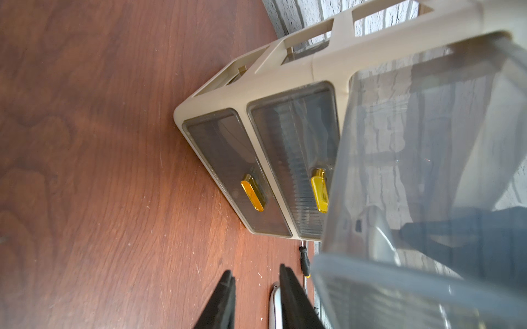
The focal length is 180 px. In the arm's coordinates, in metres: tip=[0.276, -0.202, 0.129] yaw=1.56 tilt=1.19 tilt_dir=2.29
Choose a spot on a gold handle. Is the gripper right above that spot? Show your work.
Gold handle: pixel (249, 185)
Where the gripper would land: (132, 250)
Error right in the picture ≈ 0.076 m
Error up in the picture ≈ 0.053 m
Picture right, in the arm's axes = (cos(yaw), sin(yaw)) = (cos(1.56), sin(1.56)) = (0.011, 1.000)
Picture up, in the arm's axes = (-sin(yaw), cos(yaw)) = (-1.000, 0.011)
Move = error right · picture right + error up · picture up = 0.076 · (0.011, 1.000) + 0.053 · (-1.000, 0.011) = (-0.052, 0.077) m
Target = tip + move = (0.276, -0.202) + (-0.052, 0.077) = (0.224, -0.125) m
Length of the move = √((-0.052)² + 0.077²) = 0.093 m
Lined up (within 0.02 m)? 0.093 ≥ 0.02, so no
